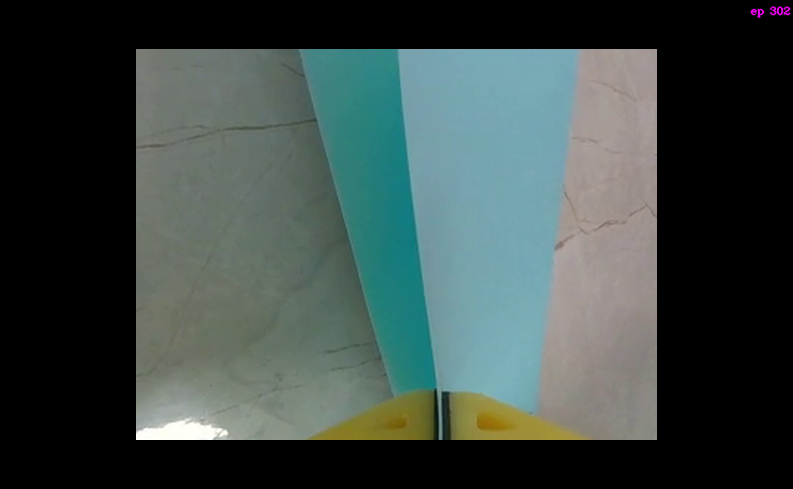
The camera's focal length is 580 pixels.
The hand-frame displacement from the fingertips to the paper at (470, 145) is 1 centimetre to the right, 2 centimetres up and 6 centimetres forward.
